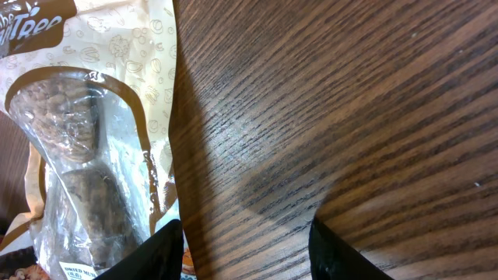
range to the packet at (89, 50) = 10 centimeters.
the packet at (89, 50) sideways correction = Left 6 centimeters.
Wrist-cam up/down from the gripper's centerline toward the packet at (89, 50) = Up.
